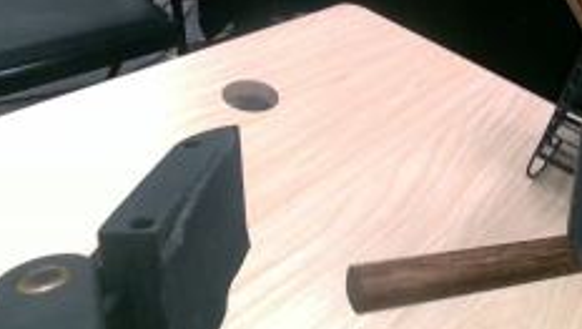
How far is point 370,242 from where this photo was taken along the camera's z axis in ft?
1.22

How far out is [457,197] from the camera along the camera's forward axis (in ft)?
1.37

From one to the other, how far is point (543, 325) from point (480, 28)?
1.02 metres

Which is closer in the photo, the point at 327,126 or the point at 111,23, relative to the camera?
the point at 327,126

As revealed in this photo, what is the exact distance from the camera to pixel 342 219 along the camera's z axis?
0.38 m

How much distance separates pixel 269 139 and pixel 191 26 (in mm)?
1415

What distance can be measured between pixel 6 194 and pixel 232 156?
32.4 cm

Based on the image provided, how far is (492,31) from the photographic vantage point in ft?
3.94

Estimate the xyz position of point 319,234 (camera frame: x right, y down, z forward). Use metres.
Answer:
(0.021, 0.047, 0.371)

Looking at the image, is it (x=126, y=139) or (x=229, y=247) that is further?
(x=126, y=139)

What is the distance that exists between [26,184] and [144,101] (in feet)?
0.39

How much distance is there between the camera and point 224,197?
89 mm

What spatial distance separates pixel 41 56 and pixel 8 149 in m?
0.59

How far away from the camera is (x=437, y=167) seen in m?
0.44

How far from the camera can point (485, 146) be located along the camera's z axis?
0.47m

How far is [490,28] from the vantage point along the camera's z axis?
1201 mm

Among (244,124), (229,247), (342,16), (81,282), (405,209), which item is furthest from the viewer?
(342,16)

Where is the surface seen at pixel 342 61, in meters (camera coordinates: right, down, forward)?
(0.054, -0.106, 0.553)

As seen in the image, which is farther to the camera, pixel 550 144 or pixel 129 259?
pixel 550 144

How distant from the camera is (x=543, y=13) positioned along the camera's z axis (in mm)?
1087

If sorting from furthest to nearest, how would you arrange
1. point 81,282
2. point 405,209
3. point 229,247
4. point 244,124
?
1. point 244,124
2. point 405,209
3. point 229,247
4. point 81,282

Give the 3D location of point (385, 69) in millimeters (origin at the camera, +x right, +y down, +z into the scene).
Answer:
(98, -99, 554)

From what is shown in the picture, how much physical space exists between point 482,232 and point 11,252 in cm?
30.5
